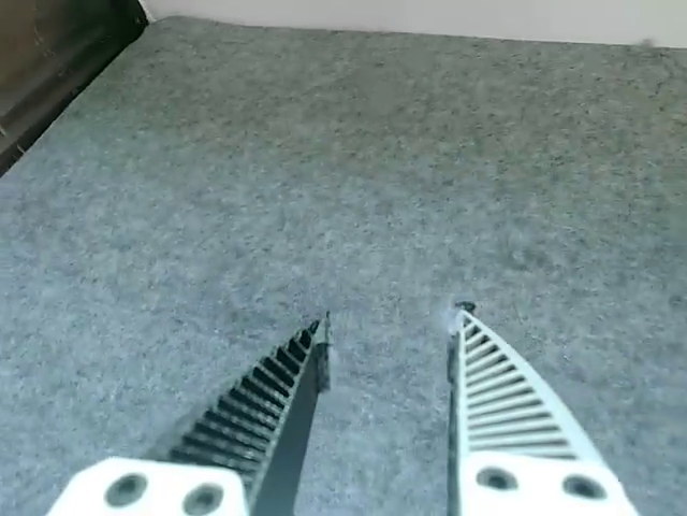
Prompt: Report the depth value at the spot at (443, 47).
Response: around 39.4 centimeters

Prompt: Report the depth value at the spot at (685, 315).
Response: around 23.6 centimeters

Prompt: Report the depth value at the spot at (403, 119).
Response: around 35.5 centimeters

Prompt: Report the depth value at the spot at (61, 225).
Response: around 35.9 centimeters

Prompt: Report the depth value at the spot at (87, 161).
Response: around 39.7 centimeters

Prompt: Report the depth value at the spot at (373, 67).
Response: around 39.7 centimeters

